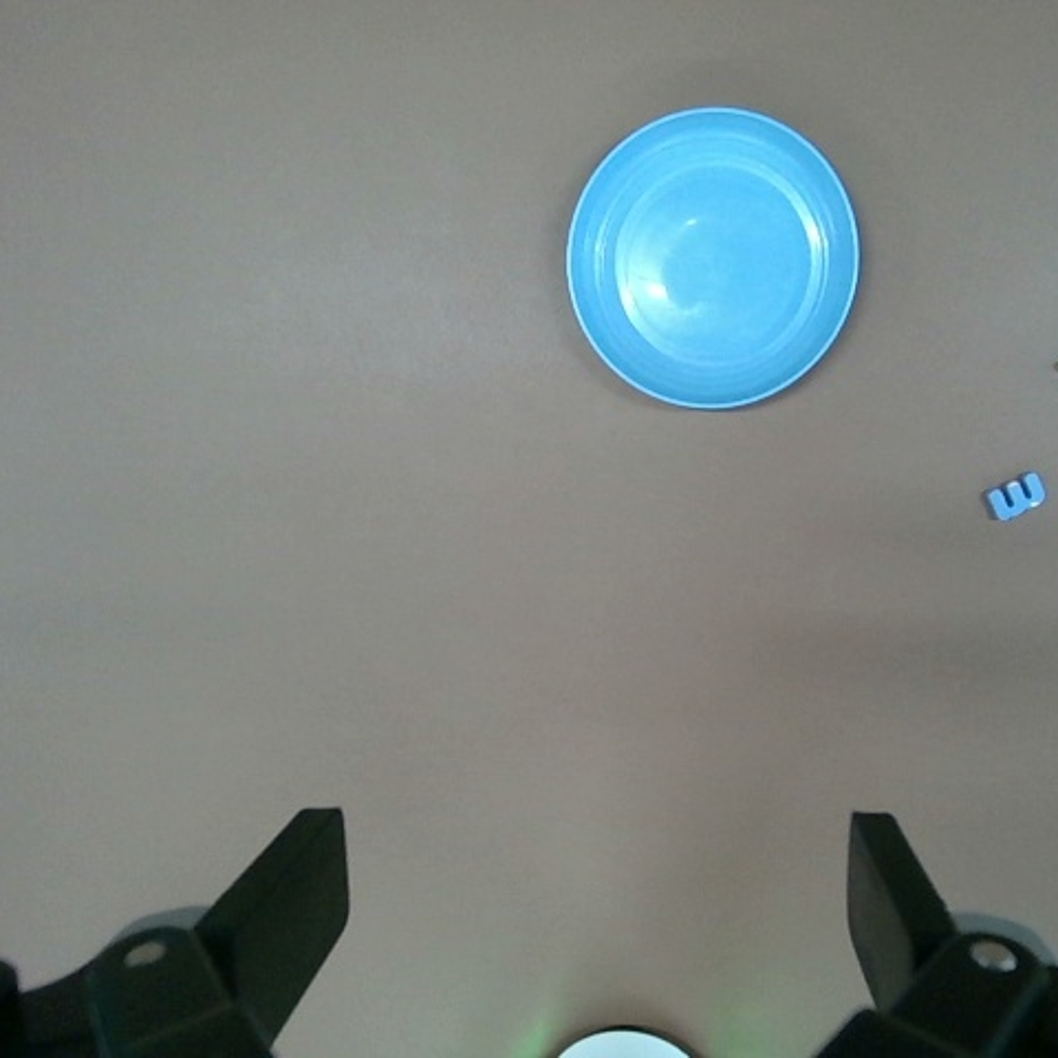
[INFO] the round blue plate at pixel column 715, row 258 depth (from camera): 0.60 m
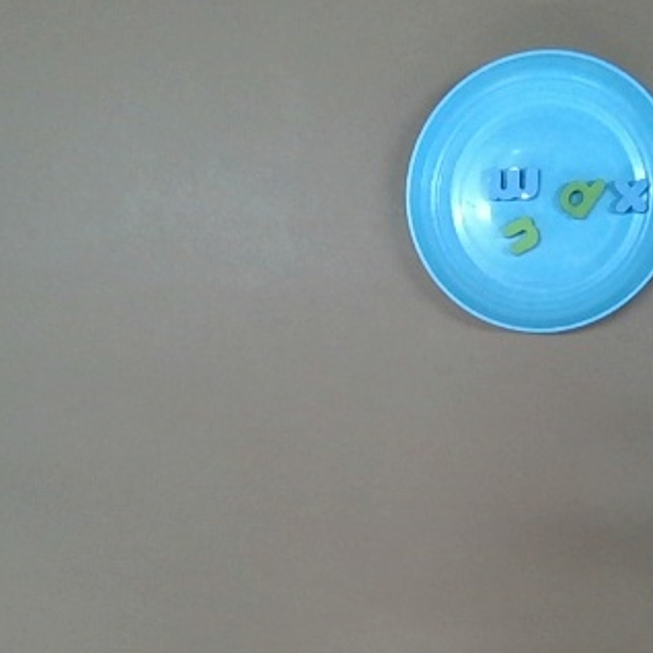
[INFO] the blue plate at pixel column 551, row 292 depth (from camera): 0.60 m
